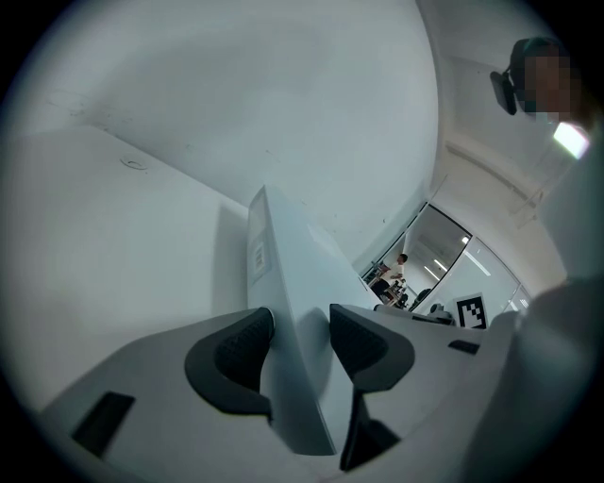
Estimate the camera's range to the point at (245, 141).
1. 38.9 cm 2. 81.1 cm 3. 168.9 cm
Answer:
1
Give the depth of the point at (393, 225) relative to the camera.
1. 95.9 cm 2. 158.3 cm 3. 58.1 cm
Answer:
2
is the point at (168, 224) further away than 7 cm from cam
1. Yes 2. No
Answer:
1
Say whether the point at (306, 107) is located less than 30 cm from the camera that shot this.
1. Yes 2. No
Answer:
2
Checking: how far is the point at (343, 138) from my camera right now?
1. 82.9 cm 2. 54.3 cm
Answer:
2
